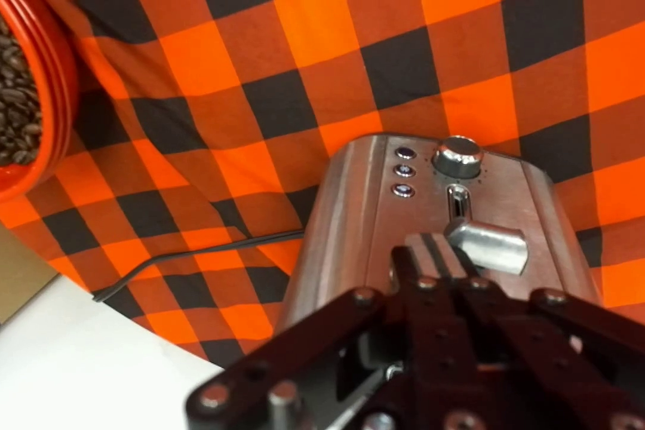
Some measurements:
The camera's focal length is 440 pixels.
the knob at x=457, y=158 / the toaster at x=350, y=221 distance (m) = 0.073
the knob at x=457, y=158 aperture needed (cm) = 2.5
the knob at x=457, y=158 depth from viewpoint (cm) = 23.4
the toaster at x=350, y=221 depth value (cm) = 20.5
